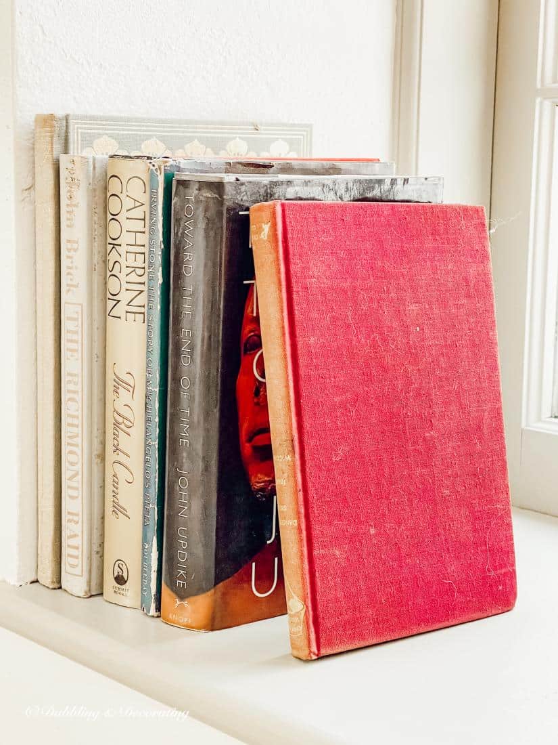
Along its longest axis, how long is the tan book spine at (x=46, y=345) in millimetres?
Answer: 239
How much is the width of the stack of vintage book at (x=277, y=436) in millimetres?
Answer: 276
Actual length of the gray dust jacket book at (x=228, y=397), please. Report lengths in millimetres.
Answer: 217
